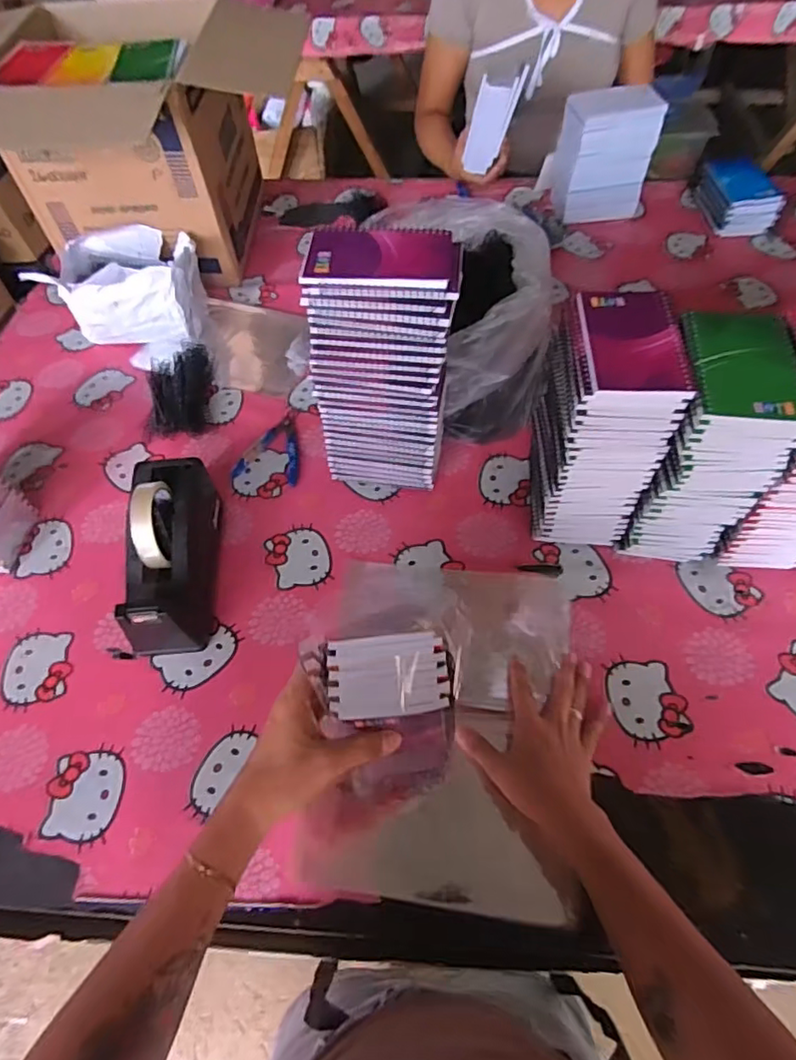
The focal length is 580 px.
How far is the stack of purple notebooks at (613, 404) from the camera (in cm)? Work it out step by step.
Opposite edges: (645, 293), (574, 544)
Actual size parallel to the image plane ≈ 27.0 cm
Size in pixels = √((645 − 574)² + (544 − 293)²) = 261 px
Depth = focal length × actual size / size in pixels = 580 × 27.0 / 261 = 60.0 cm
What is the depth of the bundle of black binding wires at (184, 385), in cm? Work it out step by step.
Opposite edges: (192, 345), (192, 435)
Actual size parallel to the image plane ≈ 12.6 cm
Size in pixels = 435 − 345 = 90 px
Depth = focal length × actual size / size in pixels = 580 × 12.6 / 90 = 81.2 cm
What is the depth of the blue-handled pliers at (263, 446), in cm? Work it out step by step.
Opposite edges: (289, 414), (289, 485)
Actual size parallel to the image plane ≈ 9.4 cm
Size in pixels = 485 − 414 = 71 px
Depth = focal length × actual size / size in pixels = 580 × 9.4 / 71 = 76.8 cm
